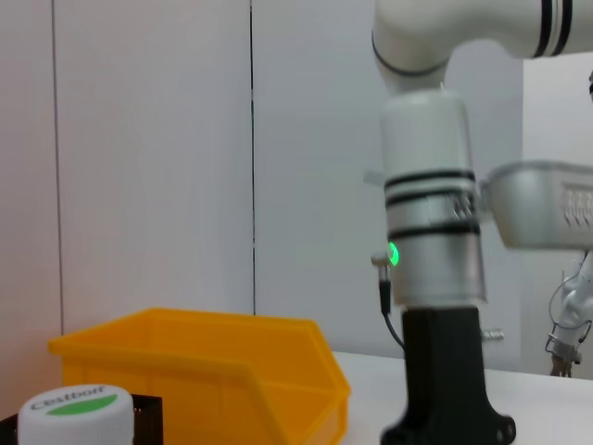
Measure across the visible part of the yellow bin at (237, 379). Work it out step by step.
True span ≈ 23.6 cm
Edges: (64, 376), (343, 376)
Span in pixels = 343 - 64 = 279 px
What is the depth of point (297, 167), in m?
0.88
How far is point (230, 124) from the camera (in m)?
0.85
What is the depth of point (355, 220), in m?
0.85
